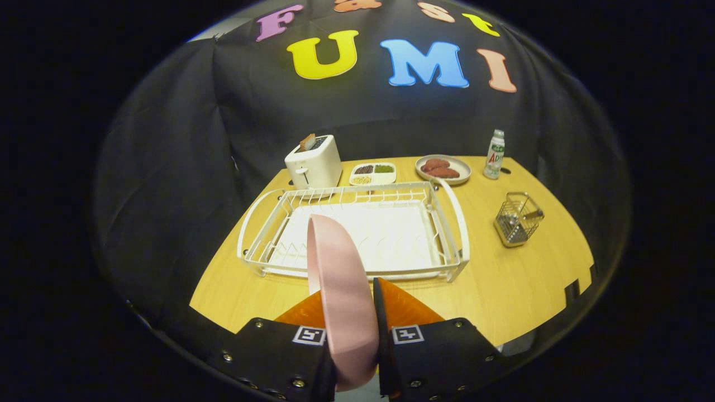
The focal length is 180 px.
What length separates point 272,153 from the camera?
842 millimetres

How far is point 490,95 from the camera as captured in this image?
531mm

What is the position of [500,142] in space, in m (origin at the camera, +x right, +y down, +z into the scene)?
(0.473, -0.258, 0.455)

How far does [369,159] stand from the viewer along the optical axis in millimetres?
816

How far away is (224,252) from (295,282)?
292mm

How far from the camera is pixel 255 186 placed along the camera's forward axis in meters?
0.972

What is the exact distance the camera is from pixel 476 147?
2.411ft

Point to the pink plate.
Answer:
(341, 279)

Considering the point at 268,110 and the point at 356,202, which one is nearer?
the point at 356,202

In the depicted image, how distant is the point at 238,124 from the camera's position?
28.01 inches

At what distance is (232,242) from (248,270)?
0.170m

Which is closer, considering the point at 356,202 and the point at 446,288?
the point at 446,288

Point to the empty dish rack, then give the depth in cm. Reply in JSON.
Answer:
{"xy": [357, 229], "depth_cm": 43.6}

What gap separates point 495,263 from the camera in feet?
0.914

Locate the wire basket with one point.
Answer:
[518, 219]

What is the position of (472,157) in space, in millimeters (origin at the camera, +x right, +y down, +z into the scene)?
(550, -290, 765)

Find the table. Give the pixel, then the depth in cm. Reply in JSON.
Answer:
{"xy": [503, 279], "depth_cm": 24.4}

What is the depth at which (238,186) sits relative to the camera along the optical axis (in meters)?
0.886

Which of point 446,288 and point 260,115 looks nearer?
point 446,288

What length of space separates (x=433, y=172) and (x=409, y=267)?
0.434 meters

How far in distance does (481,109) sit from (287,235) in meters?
0.985
